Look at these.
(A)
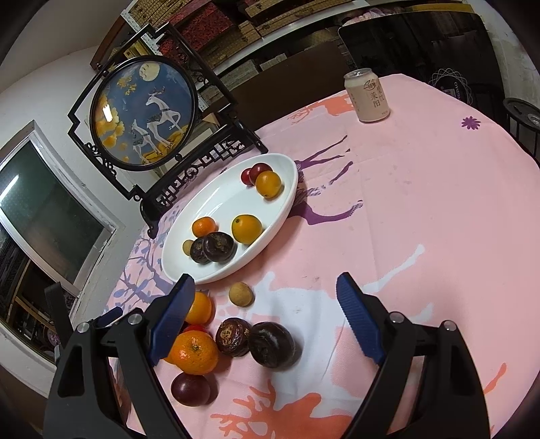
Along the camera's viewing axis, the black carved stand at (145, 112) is 39.8 cm out.
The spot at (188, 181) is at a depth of 60.7 cm.
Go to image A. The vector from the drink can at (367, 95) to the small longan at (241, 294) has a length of 34.3 cm.
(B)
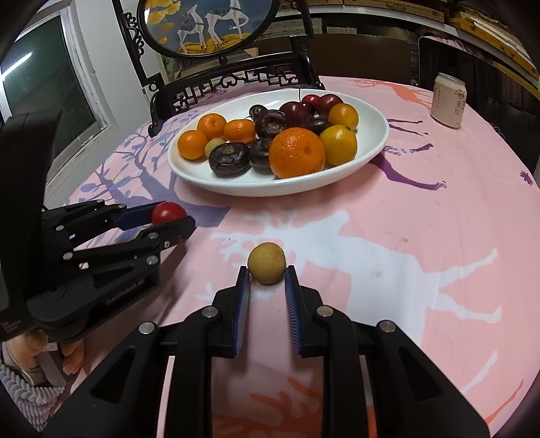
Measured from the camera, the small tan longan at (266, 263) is 12.0 cm away.
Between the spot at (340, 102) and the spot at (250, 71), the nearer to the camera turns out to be the spot at (340, 102).
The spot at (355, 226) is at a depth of 14.5 cm.
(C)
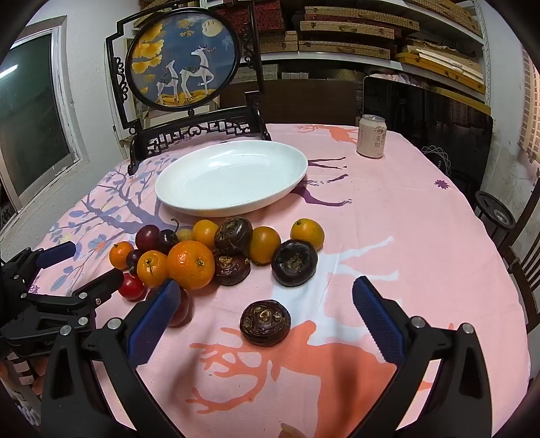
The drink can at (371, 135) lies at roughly 37.5 cm from the camera.
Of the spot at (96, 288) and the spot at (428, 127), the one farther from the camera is the spot at (428, 127).
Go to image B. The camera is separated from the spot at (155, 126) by 39.0 cm.
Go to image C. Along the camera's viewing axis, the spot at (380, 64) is 80.2 cm out.
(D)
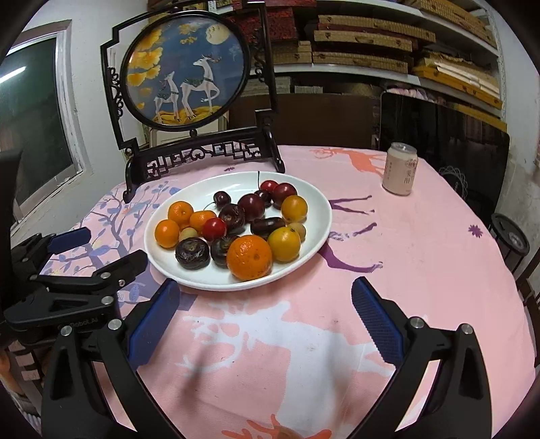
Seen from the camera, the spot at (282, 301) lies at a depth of 19.7 cm.
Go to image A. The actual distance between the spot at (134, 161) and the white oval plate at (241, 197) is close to 34.0 cm.
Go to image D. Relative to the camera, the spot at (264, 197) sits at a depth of 31.5 cm.
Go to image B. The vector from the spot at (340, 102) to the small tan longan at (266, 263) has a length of 22.2 cm.
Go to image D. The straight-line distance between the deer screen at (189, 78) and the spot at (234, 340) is 48.8 cm.
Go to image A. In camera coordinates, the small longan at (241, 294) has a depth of 20.0 cm.
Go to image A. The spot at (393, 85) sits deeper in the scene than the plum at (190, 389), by 21.4 cm.
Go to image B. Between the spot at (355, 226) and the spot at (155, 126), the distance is 46.0 cm.
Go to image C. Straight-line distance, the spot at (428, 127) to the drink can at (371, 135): 96.5 cm.
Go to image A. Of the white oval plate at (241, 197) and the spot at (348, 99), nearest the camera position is the white oval plate at (241, 197).
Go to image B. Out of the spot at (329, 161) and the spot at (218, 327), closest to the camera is the spot at (218, 327).
